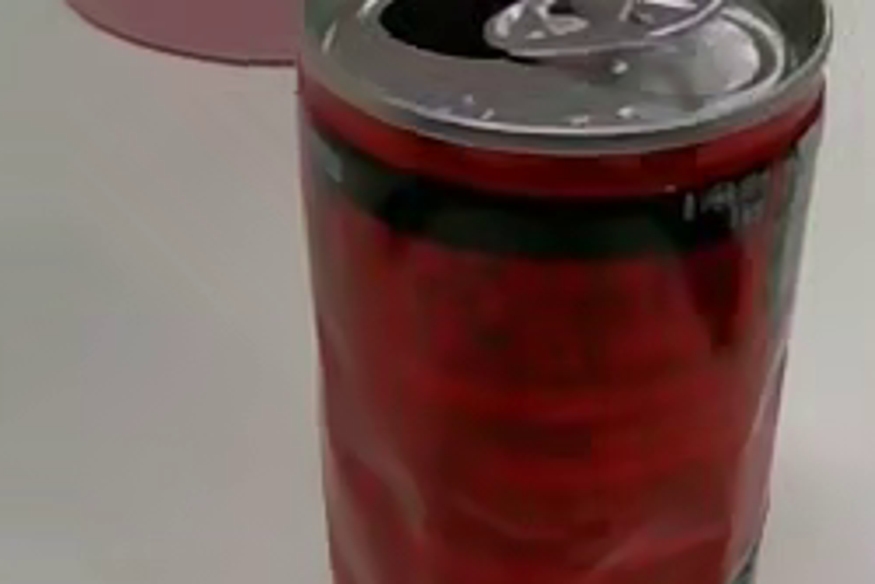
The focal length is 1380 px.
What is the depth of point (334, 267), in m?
0.134
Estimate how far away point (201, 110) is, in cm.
32.0
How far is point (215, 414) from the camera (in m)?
0.232
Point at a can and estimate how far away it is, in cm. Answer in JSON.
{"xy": [561, 375], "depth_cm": 12.5}
